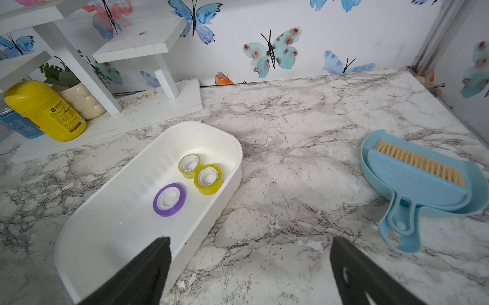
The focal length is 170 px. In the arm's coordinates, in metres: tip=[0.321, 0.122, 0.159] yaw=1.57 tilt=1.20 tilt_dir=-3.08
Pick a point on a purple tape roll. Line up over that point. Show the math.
Purple tape roll: pixel (167, 204)
Spot straight below the gripper: (264, 285)
Offset right in the picture ~ -0.152 m
Offset up in the picture ~ 0.100 m
Picture right, in the arm's axes = (cos(yaw), sin(yaw)) = (cos(1.57), sin(1.57)) = (0.001, 1.000)
Picture up, in the arm's axes = (-sin(yaw), cos(yaw)) = (-1.000, 0.001)
Move = offset right * picture right + offset up * picture up = -0.152 * (0.001, 1.000) + 0.100 * (-1.000, 0.001) = (-0.100, -0.152) m
New position = tip + move = (0.321, 0.122) + (-0.100, -0.152) = (0.221, -0.030) m
Length of the move = sqrt((-0.100)**2 + (-0.152)**2) = 0.182 m
Lined up to begin with (within 0.02 m)? 0.182 >= 0.02, so no
